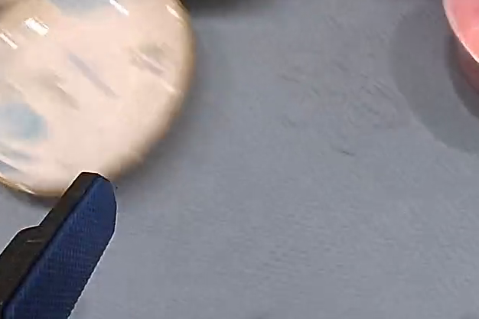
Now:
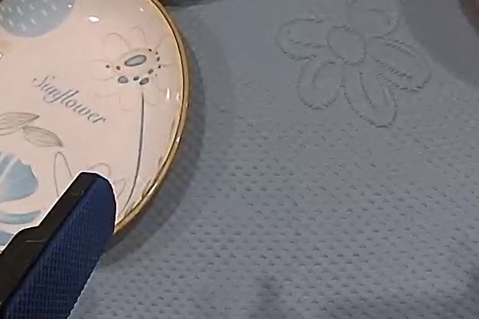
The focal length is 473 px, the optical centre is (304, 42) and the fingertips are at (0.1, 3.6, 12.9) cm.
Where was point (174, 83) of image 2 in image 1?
[180, 79]
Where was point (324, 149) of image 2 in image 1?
[292, 161]
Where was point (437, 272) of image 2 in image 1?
[363, 289]
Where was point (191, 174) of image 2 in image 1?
[175, 156]
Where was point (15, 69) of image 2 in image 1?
[52, 37]
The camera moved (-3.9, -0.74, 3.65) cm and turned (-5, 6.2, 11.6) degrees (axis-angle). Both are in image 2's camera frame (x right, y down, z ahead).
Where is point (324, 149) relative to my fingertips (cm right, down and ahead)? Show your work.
Same point in image 1: (292, 161)
Lens distortion: small
Corrected for the turn = (292, 161) rotated by (5, -6.2, -11.6) degrees = (261, 124)
Shift in x = 261 - 324 = -63 px
Pixels from centre = 261 - 304 = -43 px
Depth = (focal length * move right - pixels from centre * move ahead) / shift = (473 * (-3.9) - (-43) * 3.65) / (-63) = (-1844.7 - (-156.95)) / (-63) = -1687.75 / (-63) = 26.8 cm
Right of the camera = (x - centre x) * depth / focal length = (324 - 304) * 26.8 / 473 = 1.1 cm
Down from the camera = (y - centre y) * depth / focal length = (149 - 42) * 26.8 / 473 = 6.1 cm
From the fingertips = (right, down, depth) - fingertips = (1.1, 6.1, 26.8) - (0.1, 3.6, 12.9) = (1.0, 2.5, 13.9) cm
Between the fingers? no
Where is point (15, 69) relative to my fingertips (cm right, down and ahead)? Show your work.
Same point in image 1: (52, 37)
Lens distortion: too large to triangulate
Depth: about 29.1 cm
Right of the camera: about -20.5 cm
Down from the camera: about 1.9 cm
From the fingertips = (right, down, depth) - fingertips = (-20.5, 1.9, 29.1) - (0.1, 3.6, 12.9) = (-20.6, -1.7, 16.2) cm
Between the fingers? no
